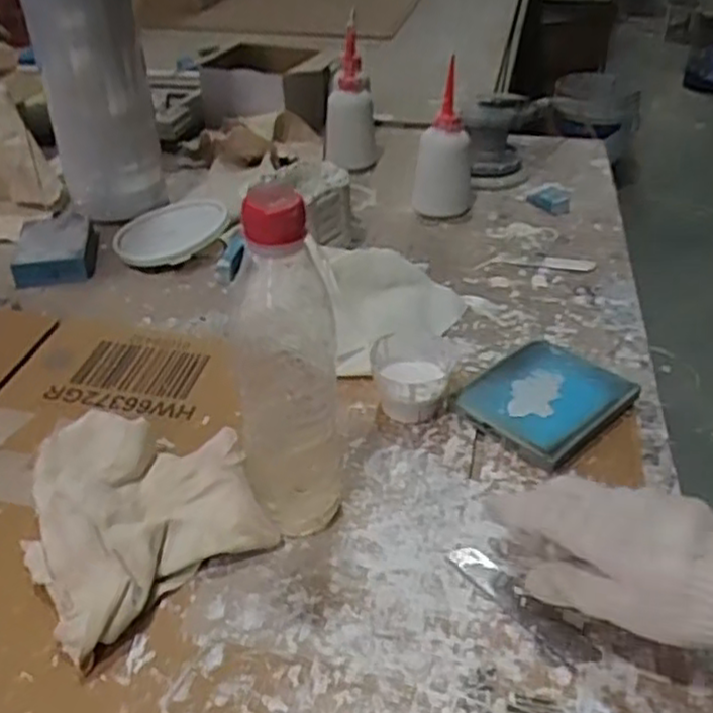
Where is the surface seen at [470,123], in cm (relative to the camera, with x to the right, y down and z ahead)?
(14.1, -28.8, 92.5)

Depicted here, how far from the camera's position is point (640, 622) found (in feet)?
1.202

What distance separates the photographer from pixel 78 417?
1.867 feet

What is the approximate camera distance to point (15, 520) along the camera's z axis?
48.8 centimetres

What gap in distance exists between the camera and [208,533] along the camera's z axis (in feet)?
1.515

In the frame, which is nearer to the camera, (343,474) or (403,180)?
(343,474)

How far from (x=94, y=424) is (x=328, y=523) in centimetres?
19.0

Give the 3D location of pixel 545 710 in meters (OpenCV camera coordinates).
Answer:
(0.099, 0.184, 0.389)

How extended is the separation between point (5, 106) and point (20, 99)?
162 millimetres

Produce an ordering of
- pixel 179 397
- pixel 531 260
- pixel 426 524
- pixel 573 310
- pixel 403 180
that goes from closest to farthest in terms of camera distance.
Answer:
pixel 426 524
pixel 179 397
pixel 573 310
pixel 531 260
pixel 403 180

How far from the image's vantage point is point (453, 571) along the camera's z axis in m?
0.459

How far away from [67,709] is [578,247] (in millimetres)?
642

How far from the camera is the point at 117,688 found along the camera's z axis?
0.400 meters

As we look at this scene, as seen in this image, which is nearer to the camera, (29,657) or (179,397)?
(29,657)

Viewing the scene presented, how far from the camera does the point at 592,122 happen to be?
8.494 feet

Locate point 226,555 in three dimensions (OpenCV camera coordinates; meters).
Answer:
(-0.080, 0.123, 0.459)

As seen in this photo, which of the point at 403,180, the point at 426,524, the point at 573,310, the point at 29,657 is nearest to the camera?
the point at 29,657

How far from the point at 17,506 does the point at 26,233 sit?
38.5cm

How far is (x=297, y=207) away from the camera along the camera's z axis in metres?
0.363

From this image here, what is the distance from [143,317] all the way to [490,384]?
1.070 ft

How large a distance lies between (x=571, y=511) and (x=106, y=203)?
25.82 inches

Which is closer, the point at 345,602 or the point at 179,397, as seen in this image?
the point at 345,602

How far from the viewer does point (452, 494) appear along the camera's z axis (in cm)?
50.9
